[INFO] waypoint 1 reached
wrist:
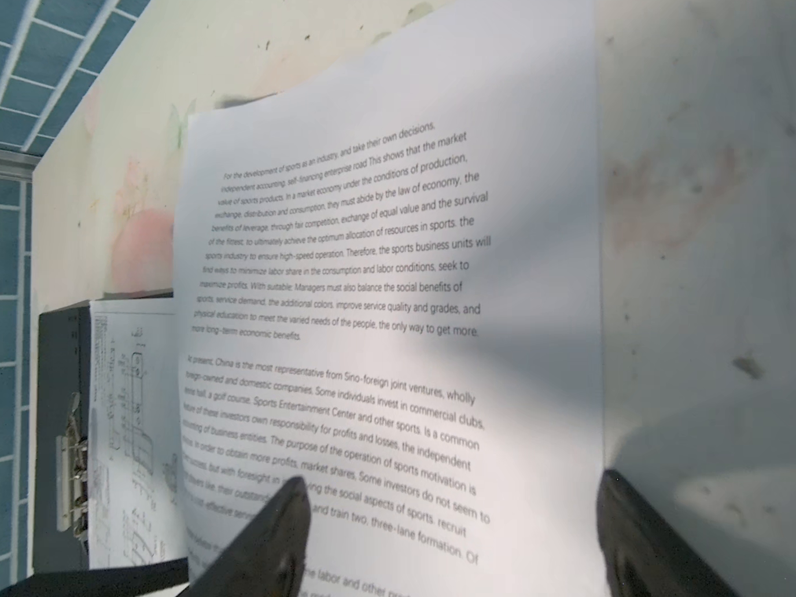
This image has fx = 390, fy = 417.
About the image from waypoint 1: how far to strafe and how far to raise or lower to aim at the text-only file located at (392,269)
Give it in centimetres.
Left: 1.7 cm; up: 2.5 cm.
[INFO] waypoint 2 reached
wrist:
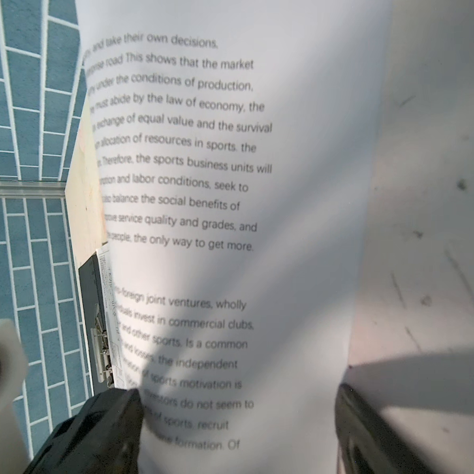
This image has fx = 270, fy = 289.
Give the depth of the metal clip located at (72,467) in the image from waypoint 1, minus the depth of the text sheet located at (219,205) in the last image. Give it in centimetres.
25.5 cm.
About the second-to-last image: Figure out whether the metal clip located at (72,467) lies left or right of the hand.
Left.
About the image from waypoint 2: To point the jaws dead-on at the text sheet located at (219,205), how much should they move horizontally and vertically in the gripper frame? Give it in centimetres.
Left: 0.4 cm; up: 6.1 cm.
